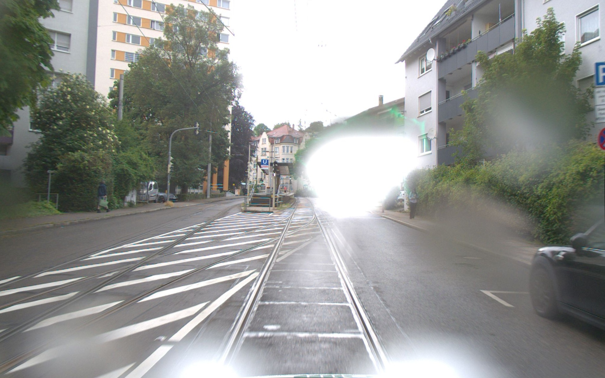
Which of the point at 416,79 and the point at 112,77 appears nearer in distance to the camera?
the point at 416,79

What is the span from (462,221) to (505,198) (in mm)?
6040

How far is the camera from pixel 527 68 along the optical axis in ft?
68.5

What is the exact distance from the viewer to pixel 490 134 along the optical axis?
76.6 ft

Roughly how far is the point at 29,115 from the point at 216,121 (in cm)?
2087

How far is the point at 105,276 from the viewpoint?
8.58m

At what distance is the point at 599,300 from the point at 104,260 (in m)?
8.90

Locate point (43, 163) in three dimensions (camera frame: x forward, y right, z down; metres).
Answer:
(29.58, -15.35, -1.23)

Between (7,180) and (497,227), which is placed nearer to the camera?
(497,227)

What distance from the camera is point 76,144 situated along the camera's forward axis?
1174 inches

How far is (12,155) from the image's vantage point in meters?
33.2

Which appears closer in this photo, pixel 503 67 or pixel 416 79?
pixel 503 67

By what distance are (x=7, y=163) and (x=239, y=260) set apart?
28.0 m

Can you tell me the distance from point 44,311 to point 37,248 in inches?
287

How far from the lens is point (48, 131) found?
30.6 metres

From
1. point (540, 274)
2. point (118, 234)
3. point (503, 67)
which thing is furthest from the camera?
point (503, 67)

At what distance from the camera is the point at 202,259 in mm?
10882

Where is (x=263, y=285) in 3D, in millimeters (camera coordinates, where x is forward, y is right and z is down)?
(8300, -716, 1547)

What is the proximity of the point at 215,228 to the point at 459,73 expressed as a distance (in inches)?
800

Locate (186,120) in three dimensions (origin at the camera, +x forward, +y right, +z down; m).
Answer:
(51.28, -12.22, -6.30)

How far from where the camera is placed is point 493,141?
2319cm

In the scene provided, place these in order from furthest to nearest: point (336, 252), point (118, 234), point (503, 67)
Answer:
point (503, 67) > point (118, 234) > point (336, 252)

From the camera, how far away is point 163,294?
23.8ft
